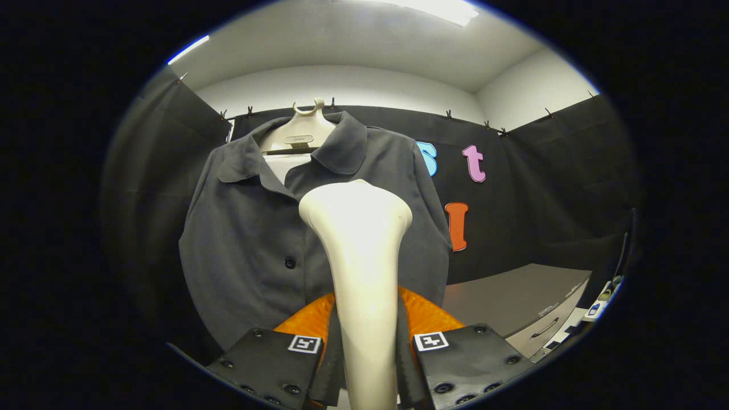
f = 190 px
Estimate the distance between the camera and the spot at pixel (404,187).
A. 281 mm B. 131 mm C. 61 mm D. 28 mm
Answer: A.
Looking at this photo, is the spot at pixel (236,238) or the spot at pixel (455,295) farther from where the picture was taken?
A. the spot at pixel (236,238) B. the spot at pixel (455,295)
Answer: B.
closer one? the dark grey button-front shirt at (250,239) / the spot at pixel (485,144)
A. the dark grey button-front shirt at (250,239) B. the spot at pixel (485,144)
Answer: A.
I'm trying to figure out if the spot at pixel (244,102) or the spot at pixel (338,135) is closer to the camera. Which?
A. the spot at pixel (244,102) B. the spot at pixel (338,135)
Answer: B.
